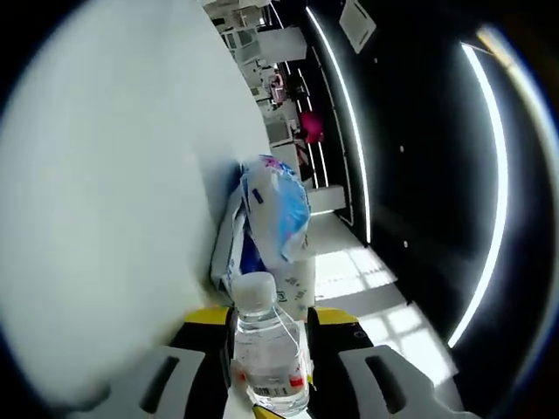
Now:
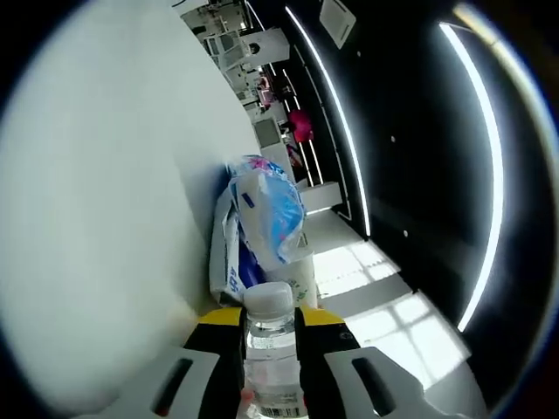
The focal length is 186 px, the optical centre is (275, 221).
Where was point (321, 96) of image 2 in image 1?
[334, 99]
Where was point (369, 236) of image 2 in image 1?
[368, 242]
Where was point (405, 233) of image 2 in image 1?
[405, 244]
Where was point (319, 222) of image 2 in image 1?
[321, 224]
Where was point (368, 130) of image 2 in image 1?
[377, 138]
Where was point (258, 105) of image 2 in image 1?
[271, 102]
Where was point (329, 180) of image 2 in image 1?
[335, 183]
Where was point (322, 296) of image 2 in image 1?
[317, 298]
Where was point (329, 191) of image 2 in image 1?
[334, 194]
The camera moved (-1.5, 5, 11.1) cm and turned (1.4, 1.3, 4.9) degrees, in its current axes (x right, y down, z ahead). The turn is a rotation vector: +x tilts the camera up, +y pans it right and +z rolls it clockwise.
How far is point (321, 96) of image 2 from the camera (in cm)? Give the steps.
In image 1: (334, 99)
Lens distortion: too large to triangulate
Estimated depth: about 397.9 cm
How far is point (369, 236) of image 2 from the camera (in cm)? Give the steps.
In image 1: (368, 242)
Lens distortion: too large to triangulate
Estimated depth: about 442.5 cm
